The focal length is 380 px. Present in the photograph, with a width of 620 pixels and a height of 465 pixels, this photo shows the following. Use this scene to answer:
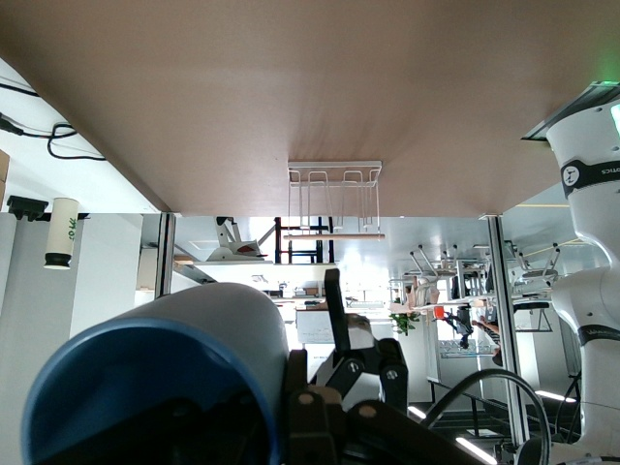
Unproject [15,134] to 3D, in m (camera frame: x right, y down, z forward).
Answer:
(-0.613, -0.207, 0.767)

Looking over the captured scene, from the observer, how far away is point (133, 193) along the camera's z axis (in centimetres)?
111.0

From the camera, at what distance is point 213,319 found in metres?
0.12

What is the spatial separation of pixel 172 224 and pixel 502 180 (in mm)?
1049

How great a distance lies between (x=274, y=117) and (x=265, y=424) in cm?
66.5

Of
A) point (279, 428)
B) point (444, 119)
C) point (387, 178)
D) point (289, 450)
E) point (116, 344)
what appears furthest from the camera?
point (387, 178)

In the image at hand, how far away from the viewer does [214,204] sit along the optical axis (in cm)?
122.8

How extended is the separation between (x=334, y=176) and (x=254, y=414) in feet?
2.95

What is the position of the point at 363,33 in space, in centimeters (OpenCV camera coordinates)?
(7.0, -27.3, 50.6)

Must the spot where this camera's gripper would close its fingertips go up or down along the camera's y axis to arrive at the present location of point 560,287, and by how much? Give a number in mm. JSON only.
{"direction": "down", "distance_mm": 44}

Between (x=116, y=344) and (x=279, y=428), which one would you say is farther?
(x=116, y=344)

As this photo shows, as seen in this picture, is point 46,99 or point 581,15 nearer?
point 581,15

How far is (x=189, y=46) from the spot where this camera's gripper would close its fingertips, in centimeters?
51.8

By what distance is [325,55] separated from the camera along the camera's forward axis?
54.8 centimetres

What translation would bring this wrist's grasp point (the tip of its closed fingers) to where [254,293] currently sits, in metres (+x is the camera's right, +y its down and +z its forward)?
(-0.015, -0.033, 0.005)

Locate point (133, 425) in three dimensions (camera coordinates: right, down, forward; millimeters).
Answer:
(-50, 53, 103)

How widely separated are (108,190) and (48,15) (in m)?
0.68

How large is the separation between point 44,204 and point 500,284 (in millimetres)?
1610

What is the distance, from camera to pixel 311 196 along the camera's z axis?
3.648 ft

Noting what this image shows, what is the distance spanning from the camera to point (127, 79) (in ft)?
1.97

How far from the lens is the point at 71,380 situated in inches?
5.04

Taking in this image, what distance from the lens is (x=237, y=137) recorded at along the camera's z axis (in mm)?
785

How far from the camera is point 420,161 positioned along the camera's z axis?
0.91 meters

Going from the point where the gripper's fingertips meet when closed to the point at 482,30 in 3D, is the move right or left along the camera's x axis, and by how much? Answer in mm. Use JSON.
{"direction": "right", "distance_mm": 241}

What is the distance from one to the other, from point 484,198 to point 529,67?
638 mm

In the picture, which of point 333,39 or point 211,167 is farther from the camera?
point 211,167

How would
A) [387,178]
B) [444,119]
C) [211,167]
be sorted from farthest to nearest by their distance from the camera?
[387,178], [211,167], [444,119]
